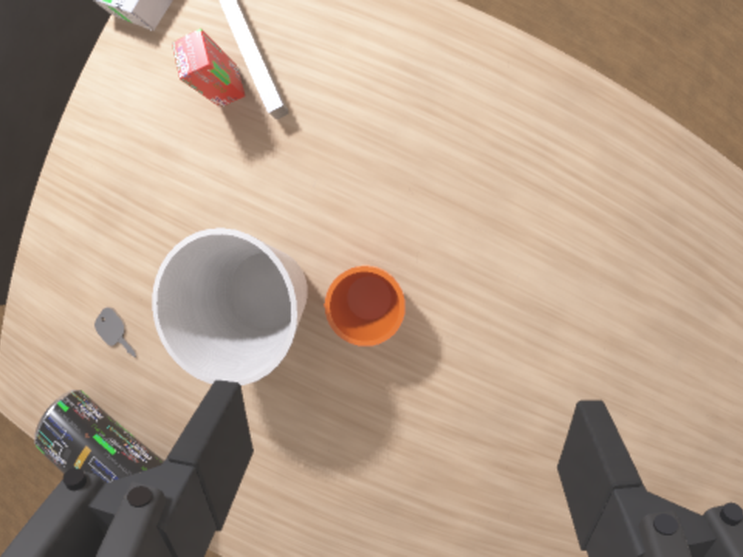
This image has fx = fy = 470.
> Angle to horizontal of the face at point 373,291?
Approx. 0 deg
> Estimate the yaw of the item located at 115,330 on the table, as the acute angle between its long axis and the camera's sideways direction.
Approx. 45 deg
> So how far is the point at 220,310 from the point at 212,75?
Approx. 15.6 centimetres
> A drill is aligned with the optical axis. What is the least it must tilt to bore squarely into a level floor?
Approx. 6 deg
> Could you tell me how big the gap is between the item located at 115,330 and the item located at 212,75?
Approx. 18.0 centimetres
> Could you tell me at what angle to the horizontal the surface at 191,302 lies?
Approx. 82 deg
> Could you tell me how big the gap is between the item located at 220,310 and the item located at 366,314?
Approx. 1.3 centimetres
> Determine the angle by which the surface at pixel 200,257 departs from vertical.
Approx. 8 deg
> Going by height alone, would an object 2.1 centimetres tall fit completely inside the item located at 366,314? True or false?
True
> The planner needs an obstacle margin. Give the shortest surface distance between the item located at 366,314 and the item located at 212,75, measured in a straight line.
Approx. 15.0 centimetres
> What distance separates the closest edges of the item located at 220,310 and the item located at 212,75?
Approx. 10.0 centimetres
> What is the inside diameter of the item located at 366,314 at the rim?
Approx. 4.3 centimetres
